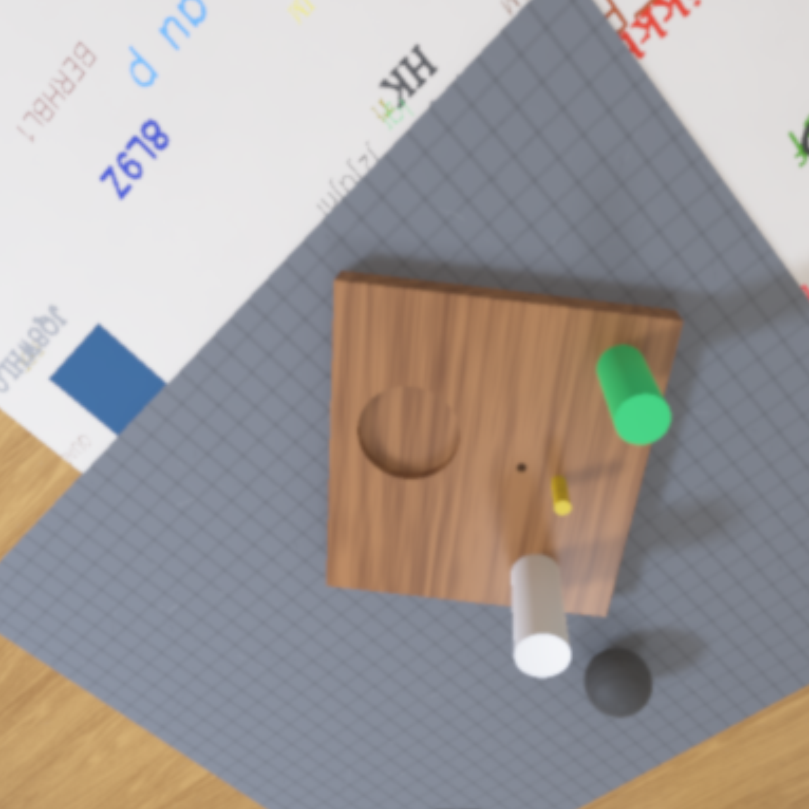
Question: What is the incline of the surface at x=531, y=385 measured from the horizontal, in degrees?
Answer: 0

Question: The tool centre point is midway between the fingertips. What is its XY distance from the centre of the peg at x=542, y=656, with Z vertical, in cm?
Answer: 11.7

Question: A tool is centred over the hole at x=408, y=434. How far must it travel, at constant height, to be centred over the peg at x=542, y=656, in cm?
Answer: 10.7

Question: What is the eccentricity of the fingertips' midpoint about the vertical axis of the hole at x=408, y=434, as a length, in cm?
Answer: 4.4

